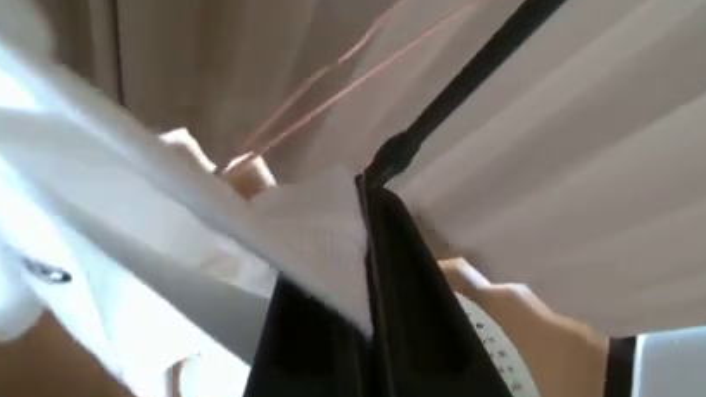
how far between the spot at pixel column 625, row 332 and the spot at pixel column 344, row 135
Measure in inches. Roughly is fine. 40in
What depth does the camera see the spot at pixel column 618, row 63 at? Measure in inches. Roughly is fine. 30in
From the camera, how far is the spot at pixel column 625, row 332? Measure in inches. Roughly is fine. 62in
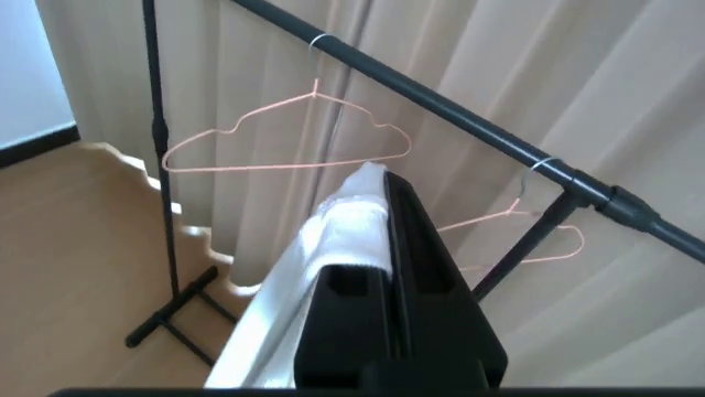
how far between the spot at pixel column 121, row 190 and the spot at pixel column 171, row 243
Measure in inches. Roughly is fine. 31in
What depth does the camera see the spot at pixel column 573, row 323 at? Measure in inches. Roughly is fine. 32in
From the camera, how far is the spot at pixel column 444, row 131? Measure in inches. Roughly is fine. 29in
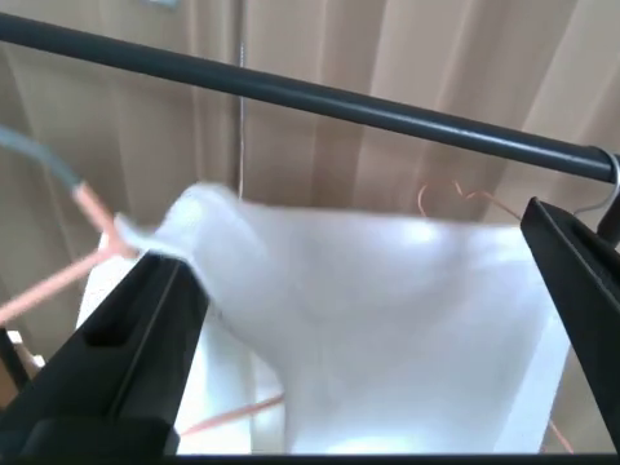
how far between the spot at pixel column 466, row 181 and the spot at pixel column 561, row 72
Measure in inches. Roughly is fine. 7in
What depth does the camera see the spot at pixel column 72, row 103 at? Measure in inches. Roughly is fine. 29in
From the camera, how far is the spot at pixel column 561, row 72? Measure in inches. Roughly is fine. 20in
